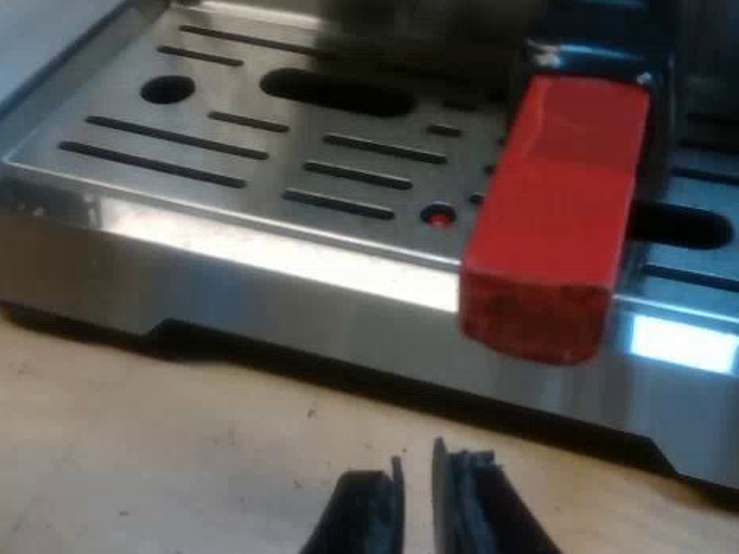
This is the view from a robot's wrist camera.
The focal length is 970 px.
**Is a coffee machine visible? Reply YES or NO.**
YES

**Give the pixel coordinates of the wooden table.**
column 125, row 462

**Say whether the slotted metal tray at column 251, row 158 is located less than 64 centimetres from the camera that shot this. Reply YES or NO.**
YES

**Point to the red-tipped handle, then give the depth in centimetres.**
column 557, row 214, 14.0 centimetres

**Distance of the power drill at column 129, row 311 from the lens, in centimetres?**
not in the image

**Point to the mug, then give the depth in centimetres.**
not in this picture

